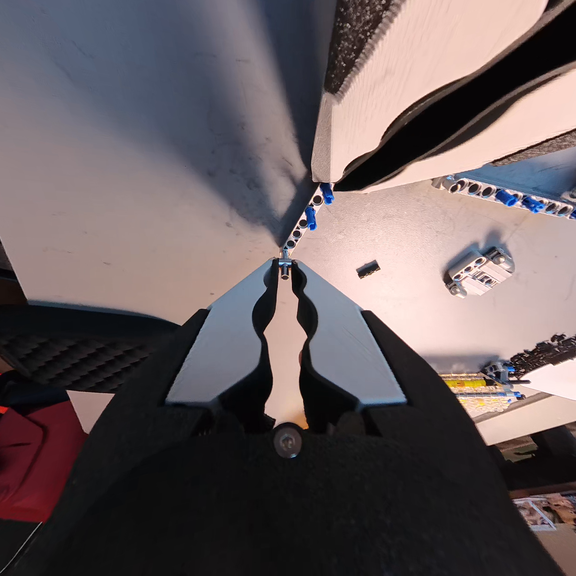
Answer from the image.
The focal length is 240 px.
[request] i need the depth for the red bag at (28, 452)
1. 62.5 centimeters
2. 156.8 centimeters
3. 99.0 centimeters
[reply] 1.
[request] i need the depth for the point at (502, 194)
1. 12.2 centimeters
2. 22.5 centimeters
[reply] 1.
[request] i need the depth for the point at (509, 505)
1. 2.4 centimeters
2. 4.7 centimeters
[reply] 2.
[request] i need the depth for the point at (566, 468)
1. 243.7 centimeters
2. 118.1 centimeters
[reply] 2.
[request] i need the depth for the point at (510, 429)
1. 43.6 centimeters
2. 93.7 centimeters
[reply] 1.
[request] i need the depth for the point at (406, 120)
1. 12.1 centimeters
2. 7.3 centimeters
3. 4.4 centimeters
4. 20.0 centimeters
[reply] 2.
